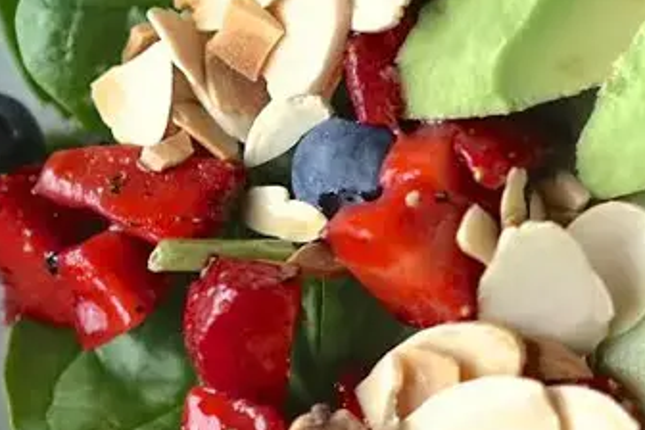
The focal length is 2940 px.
A grasp on the diced strawberry at (144, 191) requires a jaw opening of about 9 mm.
Along the camera's viewing axis, the diced strawberry at (144, 191) is 317 mm out.
